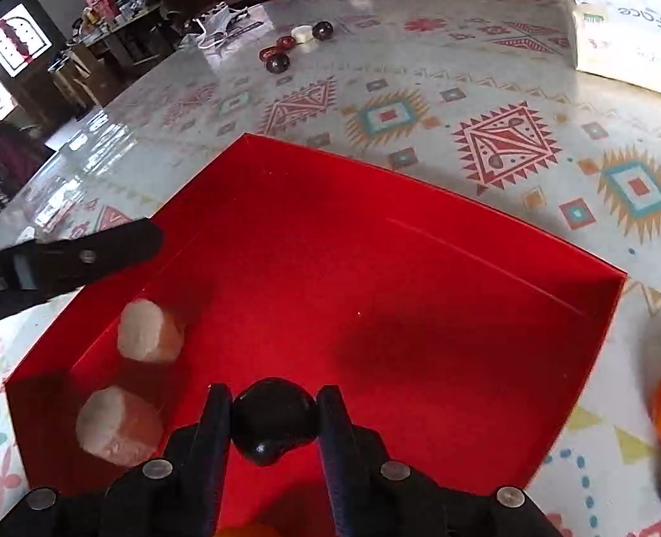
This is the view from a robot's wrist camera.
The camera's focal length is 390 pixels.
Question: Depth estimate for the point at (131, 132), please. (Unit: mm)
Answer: 439

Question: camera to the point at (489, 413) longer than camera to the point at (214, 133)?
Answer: no

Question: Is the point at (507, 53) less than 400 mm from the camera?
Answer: yes

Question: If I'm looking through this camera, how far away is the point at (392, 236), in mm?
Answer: 197

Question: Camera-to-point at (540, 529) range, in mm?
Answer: 57

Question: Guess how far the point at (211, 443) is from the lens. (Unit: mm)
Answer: 85

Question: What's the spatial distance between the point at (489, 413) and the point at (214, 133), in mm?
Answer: 326

